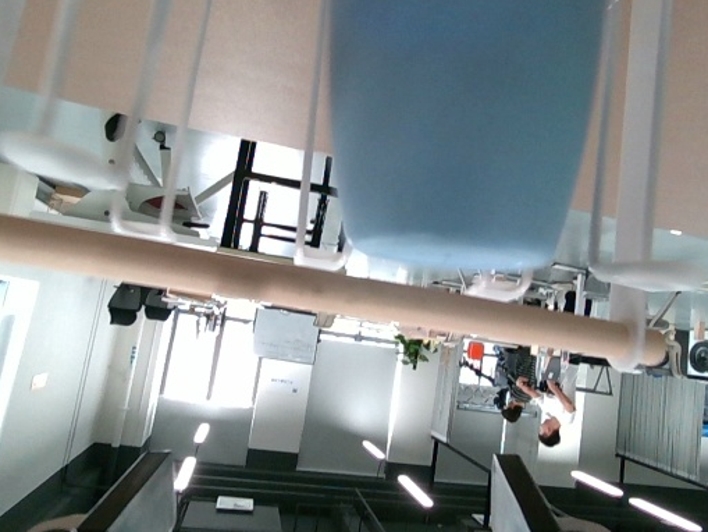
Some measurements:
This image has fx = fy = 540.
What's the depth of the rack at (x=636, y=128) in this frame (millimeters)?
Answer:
194 mm
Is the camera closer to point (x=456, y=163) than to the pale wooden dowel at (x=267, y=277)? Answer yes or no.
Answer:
yes
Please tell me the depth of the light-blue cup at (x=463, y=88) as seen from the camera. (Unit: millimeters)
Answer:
130 mm
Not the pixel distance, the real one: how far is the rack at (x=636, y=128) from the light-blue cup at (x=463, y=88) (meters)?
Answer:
0.100 m
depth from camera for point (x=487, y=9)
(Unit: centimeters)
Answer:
12.7 cm
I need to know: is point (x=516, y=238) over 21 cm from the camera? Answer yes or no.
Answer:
no
